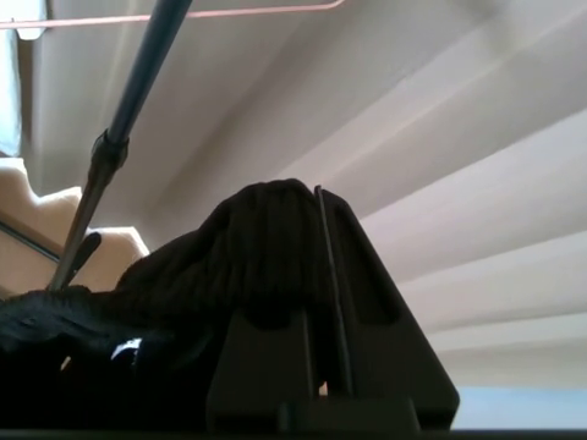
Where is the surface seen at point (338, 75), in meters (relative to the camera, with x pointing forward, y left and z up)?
(0.497, -0.055, 0.182)

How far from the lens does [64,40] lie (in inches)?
23.03

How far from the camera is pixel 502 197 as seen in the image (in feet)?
1.796

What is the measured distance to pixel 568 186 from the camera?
497 mm

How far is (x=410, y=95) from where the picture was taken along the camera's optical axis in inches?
18.69

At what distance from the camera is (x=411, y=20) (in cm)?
41.0

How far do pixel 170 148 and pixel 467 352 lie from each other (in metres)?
0.811

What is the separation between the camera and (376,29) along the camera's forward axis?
43.5cm

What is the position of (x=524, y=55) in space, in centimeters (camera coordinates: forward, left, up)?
(39.9, -22.8, 16.3)

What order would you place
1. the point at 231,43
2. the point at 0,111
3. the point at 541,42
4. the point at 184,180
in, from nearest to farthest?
the point at 541,42, the point at 231,43, the point at 0,111, the point at 184,180

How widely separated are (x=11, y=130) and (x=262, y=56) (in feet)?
1.706

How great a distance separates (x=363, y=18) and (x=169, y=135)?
420 mm

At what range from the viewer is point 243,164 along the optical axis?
71.4 cm

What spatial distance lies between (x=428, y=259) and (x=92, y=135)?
0.763m

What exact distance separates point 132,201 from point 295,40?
64.1 centimetres

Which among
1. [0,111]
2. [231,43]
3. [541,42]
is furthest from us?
[0,111]

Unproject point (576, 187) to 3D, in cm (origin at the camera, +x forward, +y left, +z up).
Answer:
(49.4, -34.6, 4.0)

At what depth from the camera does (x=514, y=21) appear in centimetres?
37.8

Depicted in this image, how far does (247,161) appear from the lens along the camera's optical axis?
2.303 ft

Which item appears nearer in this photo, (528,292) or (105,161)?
(105,161)

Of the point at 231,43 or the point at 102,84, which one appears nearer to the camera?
the point at 231,43

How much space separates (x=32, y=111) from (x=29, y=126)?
0.055 m

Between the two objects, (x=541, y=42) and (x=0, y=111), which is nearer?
(x=541, y=42)
